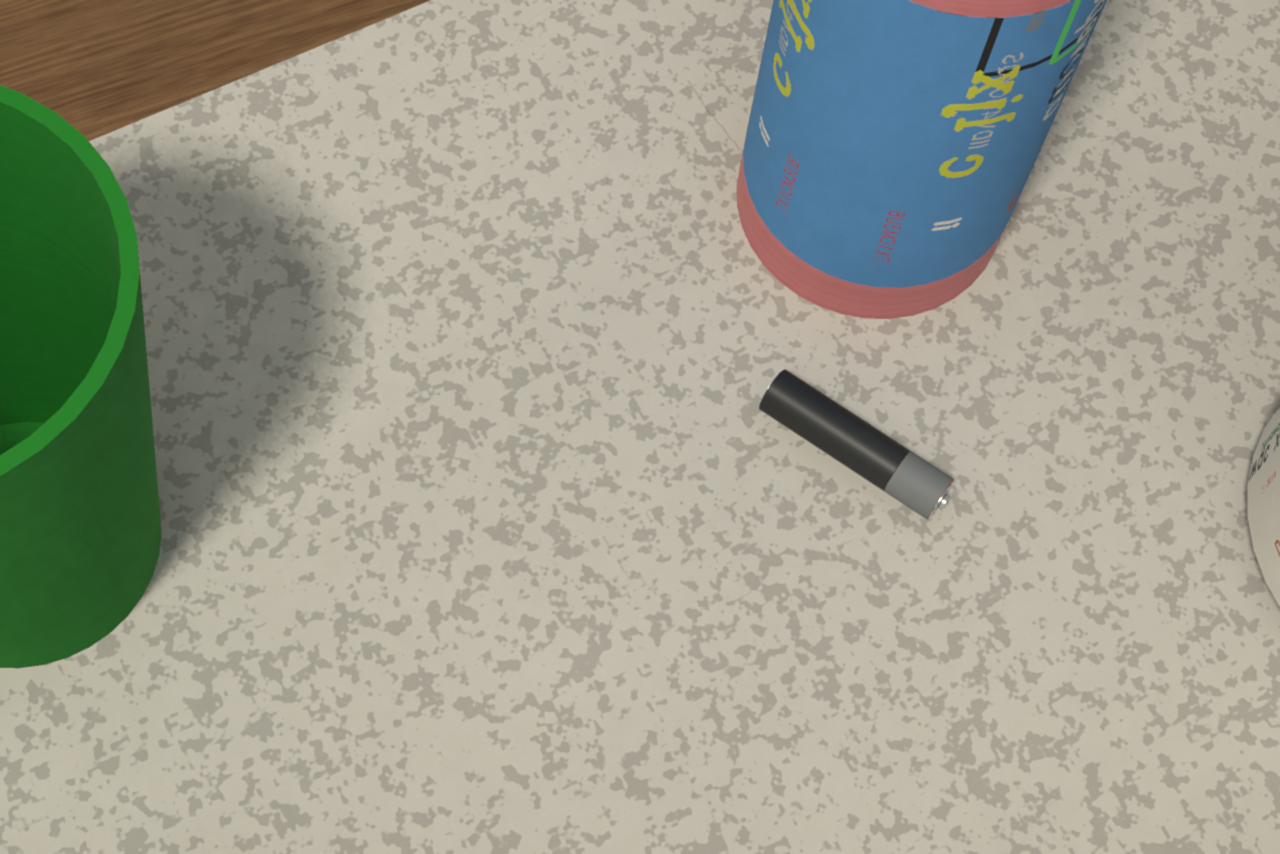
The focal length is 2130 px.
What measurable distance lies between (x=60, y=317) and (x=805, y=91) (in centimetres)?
15.1

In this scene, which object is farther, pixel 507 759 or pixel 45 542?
pixel 507 759

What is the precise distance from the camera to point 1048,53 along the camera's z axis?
0.390 m

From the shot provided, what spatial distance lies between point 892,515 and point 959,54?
4.49 inches

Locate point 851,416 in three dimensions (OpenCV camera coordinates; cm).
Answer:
(4.5, -0.2, 45.7)

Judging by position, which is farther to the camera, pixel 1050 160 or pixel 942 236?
pixel 1050 160

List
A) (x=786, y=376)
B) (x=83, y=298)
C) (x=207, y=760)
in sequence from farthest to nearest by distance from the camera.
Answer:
(x=786, y=376)
(x=207, y=760)
(x=83, y=298)

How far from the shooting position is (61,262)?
0.391 m

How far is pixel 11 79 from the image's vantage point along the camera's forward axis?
138.5 cm

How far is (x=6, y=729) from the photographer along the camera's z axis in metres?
0.426

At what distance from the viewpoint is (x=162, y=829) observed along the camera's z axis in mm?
420

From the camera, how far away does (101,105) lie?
4.532 feet

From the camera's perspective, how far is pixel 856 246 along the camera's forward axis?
450 mm

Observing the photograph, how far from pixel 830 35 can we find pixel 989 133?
38mm

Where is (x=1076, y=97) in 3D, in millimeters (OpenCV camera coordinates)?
(104, -78, 506)

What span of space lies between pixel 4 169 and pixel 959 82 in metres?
0.172

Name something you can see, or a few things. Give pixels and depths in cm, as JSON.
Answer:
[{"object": "battery", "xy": [856, 444], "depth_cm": 45.4}]

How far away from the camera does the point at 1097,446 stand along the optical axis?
468 millimetres
